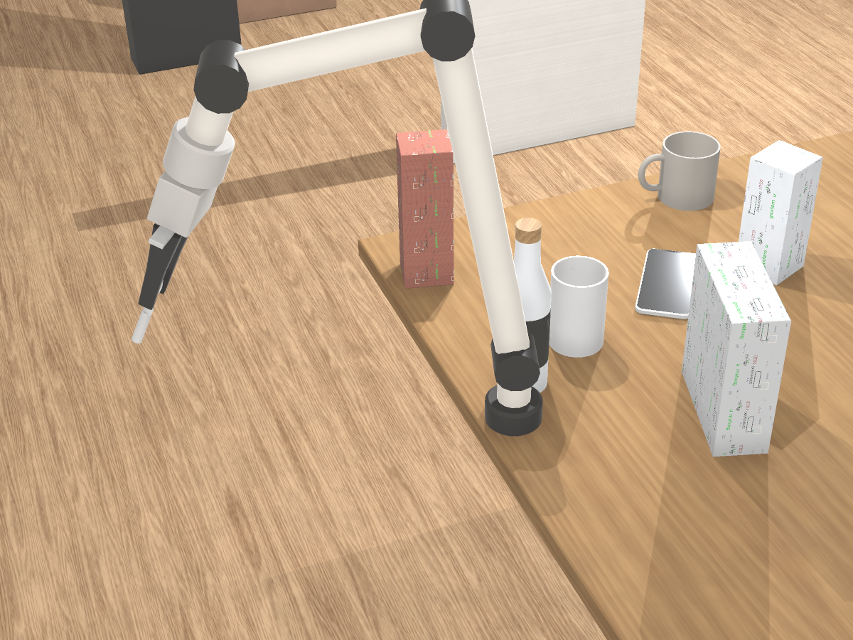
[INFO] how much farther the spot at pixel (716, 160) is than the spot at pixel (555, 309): 0.28 m
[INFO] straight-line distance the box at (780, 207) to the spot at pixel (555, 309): 0.35 m
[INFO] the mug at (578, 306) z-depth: 1.68 m
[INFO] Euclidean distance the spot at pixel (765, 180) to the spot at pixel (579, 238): 0.29 m
